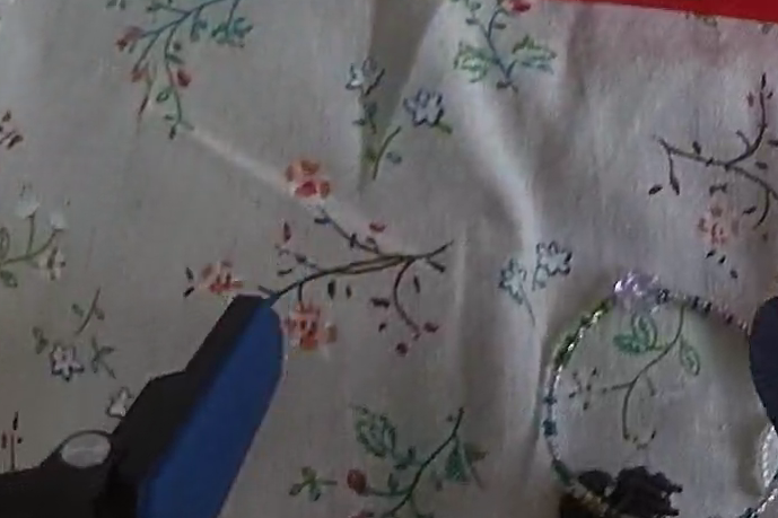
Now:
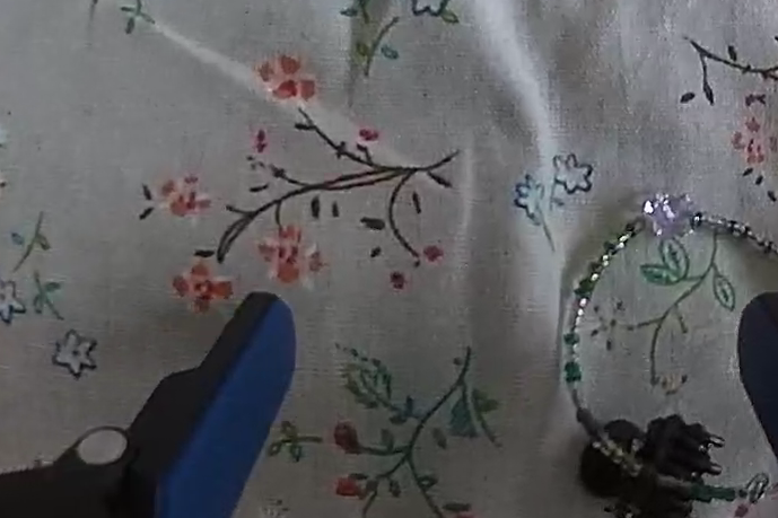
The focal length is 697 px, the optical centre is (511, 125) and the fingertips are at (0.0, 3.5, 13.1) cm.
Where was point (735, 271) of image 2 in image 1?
[700, 340]
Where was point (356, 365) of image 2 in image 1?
[366, 421]
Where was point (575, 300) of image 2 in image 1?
[554, 367]
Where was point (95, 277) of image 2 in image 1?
[144, 343]
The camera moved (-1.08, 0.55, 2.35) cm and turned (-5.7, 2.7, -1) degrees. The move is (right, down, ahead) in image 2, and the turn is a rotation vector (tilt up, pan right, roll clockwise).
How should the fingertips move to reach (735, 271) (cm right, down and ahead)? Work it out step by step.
Same point in image 1: (700, 340)
Lens distortion: significant, but it mostly cancels in the depth
Without the rotation = (700, 340) rotated by (5.7, -2.7, 1) degrees = (658, 267)
Disparity in x = 658 - 735 = -77 px
Pixels from centre = 658 - 511 = 147 px
Depth = (focal length * move right - pixels from centre * move ahead) / disparity = (697 * (-1.08) - 147 * 2.35) / (-77) = (-752.76 - 345.45) / (-77) = -1098.21 / (-77) = 14.3 cm
Right of the camera ≈ 4.9 cm
Down from the camera ≈ 3.2 cm
From the fingertips = (right, down, depth) - fingertips = (4.9, 3.2, 14.3) - (0.0, 3.5, 13.1) = (4.9, -0.3, 1.2) cm
Between the fingers? maybe
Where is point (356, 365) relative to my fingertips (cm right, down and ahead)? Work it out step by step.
Same point in image 1: (366, 421)
Lens distortion: too large to triangulate
Depth ≈ 12.1 cm
Right of the camera ≈ -2.9 cm
Down from the camera ≈ 4.4 cm
From the fingertips = (right, down, depth) - fingertips = (-2.9, 4.4, 12.1) - (0.0, 3.5, 13.1) = (-2.9, 0.9, -1.0) cm
Between the fingers? maybe
